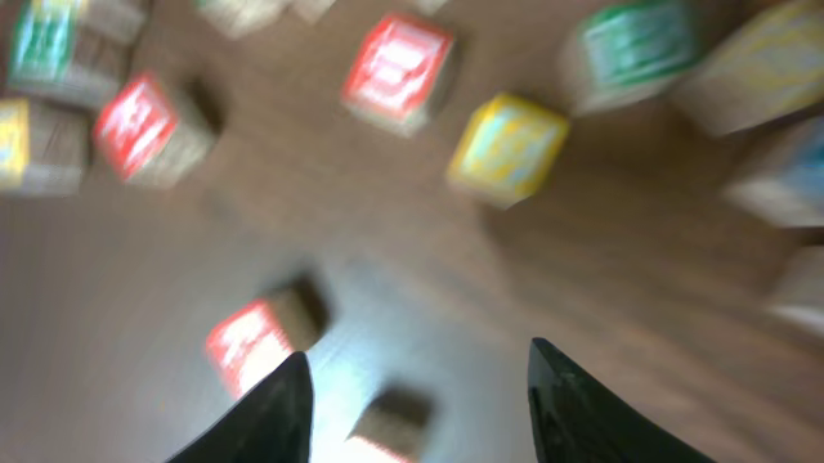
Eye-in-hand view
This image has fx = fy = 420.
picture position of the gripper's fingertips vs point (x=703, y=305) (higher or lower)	lower
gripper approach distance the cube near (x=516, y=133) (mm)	83
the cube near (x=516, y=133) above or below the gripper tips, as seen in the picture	above
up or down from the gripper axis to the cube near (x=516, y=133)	up
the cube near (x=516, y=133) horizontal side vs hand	right
